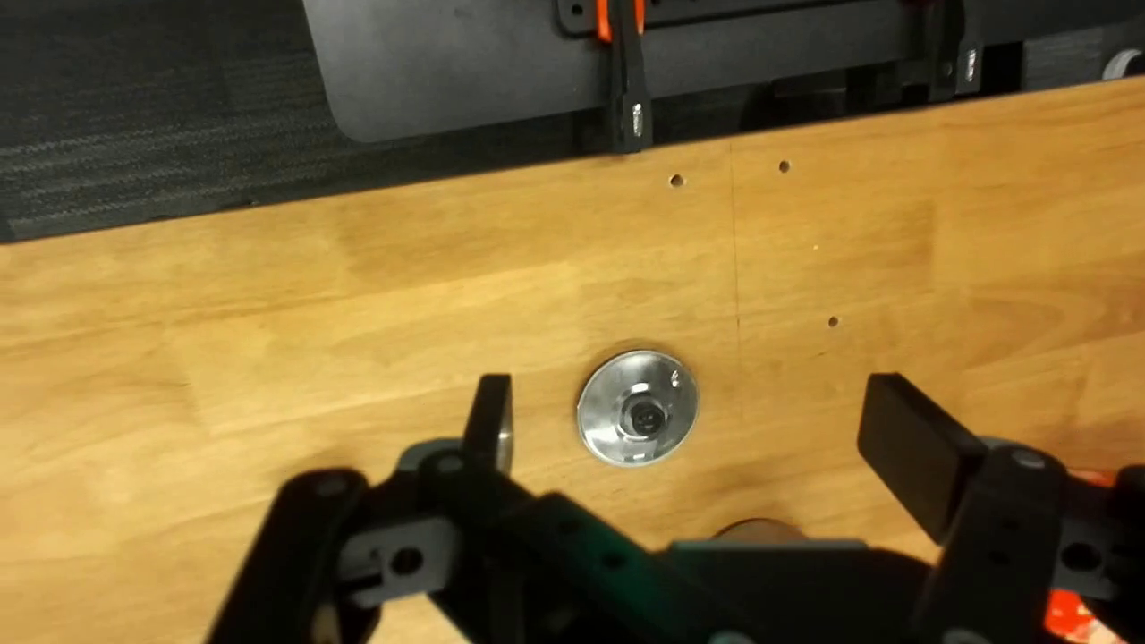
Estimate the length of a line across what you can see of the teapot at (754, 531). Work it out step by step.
Real size: about 7.1 cm
Opposite edges: (717, 531), (801, 531)
Apparent size = 801 - 717 = 84 px
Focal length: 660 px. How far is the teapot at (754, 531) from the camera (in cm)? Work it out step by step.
Distance from the camera = focal length * real size / apparent size = 660 * 7.1 / 84 = 55.8 cm
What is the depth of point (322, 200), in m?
0.426
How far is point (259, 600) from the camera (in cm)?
8.3
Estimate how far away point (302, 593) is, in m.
0.083
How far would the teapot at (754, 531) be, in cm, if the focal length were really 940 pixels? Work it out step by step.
Distance from the camera = focal length * real size / apparent size = 940 * 7.1 / 84 = 79.5 cm
